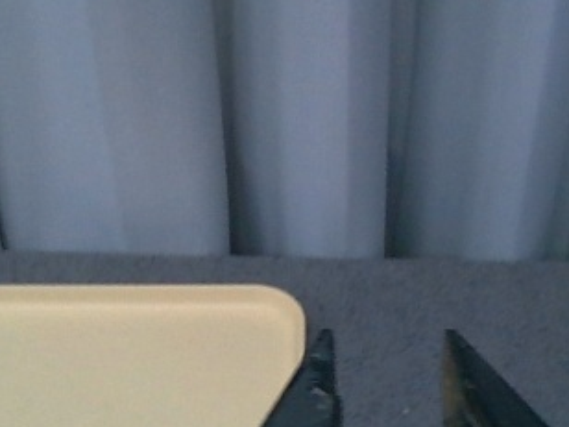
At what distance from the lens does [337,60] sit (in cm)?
43.9

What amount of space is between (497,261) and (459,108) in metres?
0.108

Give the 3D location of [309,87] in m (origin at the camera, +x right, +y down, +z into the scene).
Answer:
(0.016, -0.078, 0.456)

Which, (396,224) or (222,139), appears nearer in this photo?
(222,139)

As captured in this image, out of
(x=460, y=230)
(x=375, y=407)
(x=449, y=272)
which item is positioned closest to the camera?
(x=375, y=407)

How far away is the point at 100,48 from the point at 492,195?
0.894 feet

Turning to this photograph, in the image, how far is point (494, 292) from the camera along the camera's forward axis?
0.471 metres

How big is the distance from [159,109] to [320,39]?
0.106m

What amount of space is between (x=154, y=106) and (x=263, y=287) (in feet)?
0.423

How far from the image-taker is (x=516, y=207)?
49.5cm

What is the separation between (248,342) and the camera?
435 mm

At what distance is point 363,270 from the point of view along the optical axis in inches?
19.46

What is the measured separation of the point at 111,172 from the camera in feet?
1.571

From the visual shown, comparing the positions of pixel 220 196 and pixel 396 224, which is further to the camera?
pixel 396 224

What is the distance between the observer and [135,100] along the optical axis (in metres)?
0.444

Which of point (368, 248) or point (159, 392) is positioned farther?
point (368, 248)

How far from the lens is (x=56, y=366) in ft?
1.403

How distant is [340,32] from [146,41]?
113 millimetres

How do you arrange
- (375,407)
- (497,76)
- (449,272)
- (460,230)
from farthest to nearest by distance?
1. (460,230)
2. (449,272)
3. (497,76)
4. (375,407)

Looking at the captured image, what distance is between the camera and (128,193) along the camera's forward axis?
0.487 meters

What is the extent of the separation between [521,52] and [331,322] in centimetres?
20.2

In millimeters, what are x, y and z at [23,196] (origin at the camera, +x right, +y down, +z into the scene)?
(-179, -12, 511)

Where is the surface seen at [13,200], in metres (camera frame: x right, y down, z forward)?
(-0.187, -0.009, 0.515)
